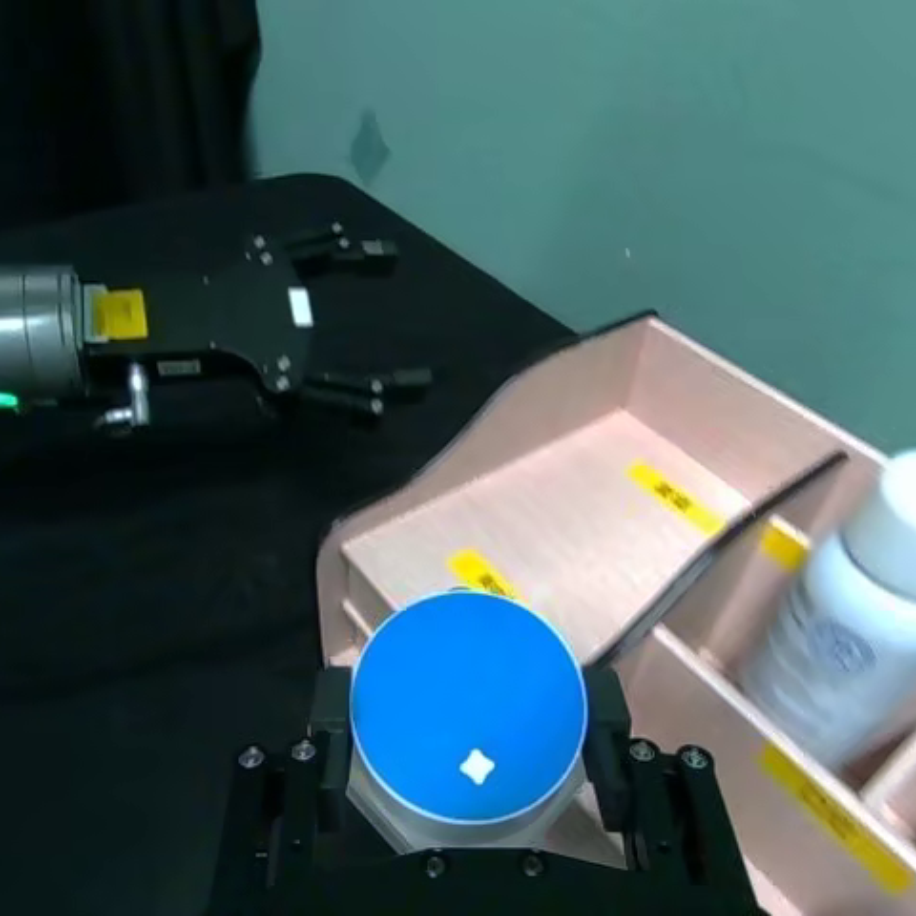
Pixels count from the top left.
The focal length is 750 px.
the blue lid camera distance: 0.150 m
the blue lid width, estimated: 0.046 m
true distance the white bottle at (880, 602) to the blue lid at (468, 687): 0.126 m
